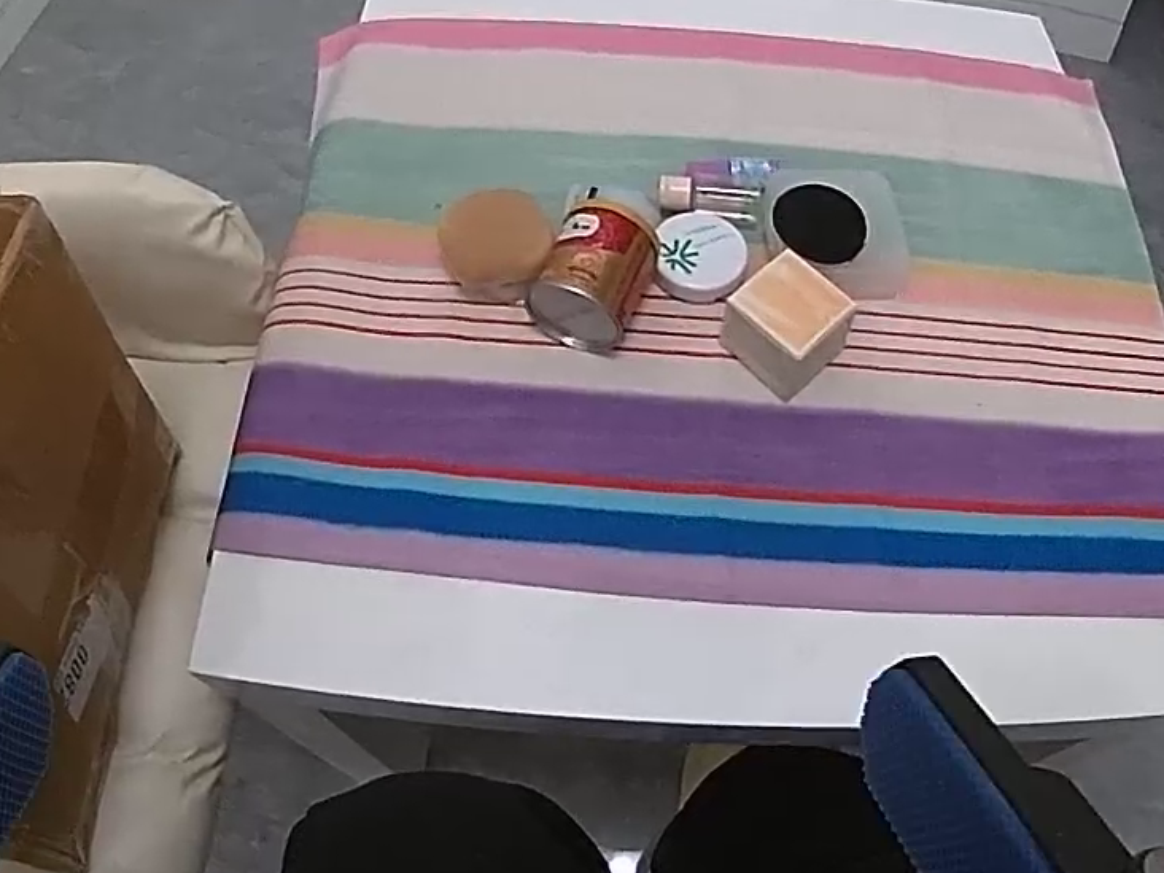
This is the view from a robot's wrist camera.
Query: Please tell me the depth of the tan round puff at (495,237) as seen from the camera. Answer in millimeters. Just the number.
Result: 544
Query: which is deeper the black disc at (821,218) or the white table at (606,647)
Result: black disc
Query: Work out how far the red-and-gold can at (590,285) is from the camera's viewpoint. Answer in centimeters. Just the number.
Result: 49.7
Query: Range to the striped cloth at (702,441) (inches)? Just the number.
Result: 19.6
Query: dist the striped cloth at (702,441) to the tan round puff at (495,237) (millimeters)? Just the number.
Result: 160
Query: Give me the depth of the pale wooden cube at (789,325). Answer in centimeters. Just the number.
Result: 47.9
